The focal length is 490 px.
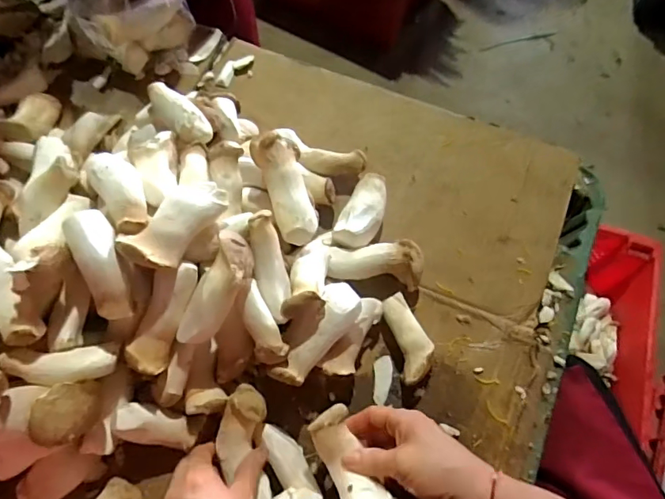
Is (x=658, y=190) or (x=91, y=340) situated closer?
(x=91, y=340)

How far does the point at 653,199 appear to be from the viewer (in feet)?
5.016

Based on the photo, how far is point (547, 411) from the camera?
1.690 feet

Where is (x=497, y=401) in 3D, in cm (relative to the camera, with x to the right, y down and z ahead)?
(16.7, 15.4, 49.9)

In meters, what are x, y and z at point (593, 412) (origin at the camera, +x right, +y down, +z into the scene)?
(0.282, 0.176, 0.532)

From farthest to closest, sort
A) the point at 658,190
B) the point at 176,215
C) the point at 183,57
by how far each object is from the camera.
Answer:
the point at 658,190, the point at 183,57, the point at 176,215

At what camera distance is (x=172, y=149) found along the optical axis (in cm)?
50.1

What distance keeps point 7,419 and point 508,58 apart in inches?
71.06

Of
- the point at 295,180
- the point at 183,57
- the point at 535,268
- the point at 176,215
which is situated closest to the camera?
the point at 176,215

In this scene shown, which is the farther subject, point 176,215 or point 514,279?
point 514,279

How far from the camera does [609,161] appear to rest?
159.8 centimetres

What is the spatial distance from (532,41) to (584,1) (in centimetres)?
35.2

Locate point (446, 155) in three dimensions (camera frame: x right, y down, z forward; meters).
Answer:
(0.140, -0.116, 0.606)

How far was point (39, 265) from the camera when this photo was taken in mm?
389

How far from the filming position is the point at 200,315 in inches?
16.80

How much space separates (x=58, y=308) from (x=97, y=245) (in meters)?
0.081

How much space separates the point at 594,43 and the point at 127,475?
1988mm

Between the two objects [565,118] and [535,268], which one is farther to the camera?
[565,118]

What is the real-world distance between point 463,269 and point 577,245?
0.155 metres

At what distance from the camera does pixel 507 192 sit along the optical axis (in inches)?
23.10

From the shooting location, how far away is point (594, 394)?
538 mm

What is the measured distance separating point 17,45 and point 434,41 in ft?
4.826

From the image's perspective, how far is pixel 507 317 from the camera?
536 millimetres
